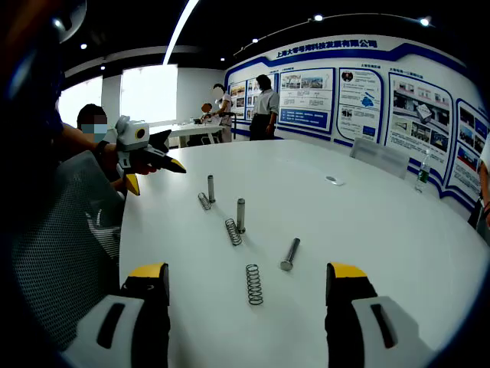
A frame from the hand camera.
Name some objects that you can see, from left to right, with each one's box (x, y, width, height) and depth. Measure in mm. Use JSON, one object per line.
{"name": "white table", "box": [150, 123, 74, 24], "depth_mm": 1956}
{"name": "metal spring", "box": [198, 192, 13, 18], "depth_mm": 318}
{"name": "metal spring", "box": [224, 219, 18, 27], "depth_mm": 236}
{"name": "metal pin", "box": [237, 199, 8, 35], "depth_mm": 251}
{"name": "metal spring", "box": [246, 264, 17, 41], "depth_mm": 160}
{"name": "metal pin", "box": [280, 238, 20, 33], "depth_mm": 184}

